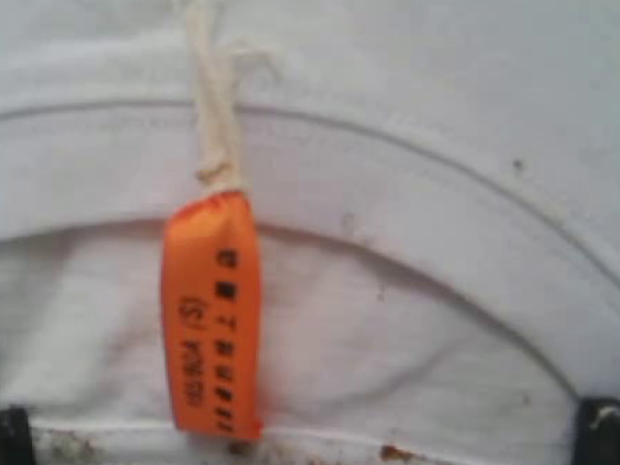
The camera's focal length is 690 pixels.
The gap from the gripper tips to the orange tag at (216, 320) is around 0.030 m.
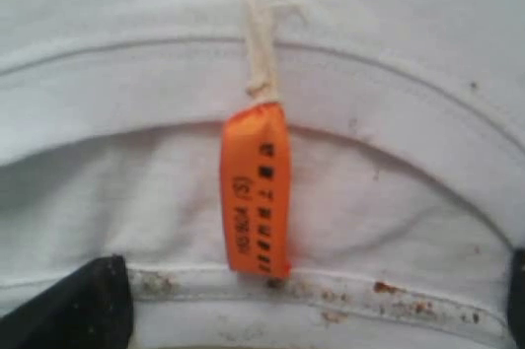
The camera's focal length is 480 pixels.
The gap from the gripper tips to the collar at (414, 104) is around 0.051 m.
